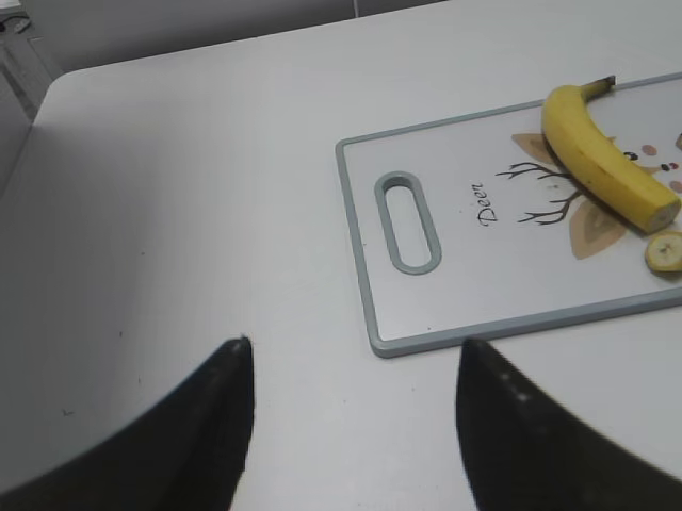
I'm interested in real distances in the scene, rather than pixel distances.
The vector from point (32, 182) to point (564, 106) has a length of 20 in.
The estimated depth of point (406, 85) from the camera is 21 in.
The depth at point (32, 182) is 21 in.
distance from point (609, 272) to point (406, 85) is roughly 11 in
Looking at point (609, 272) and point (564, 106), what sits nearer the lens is point (609, 272).
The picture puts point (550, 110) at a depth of 17 in.
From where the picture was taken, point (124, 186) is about 20 in away.
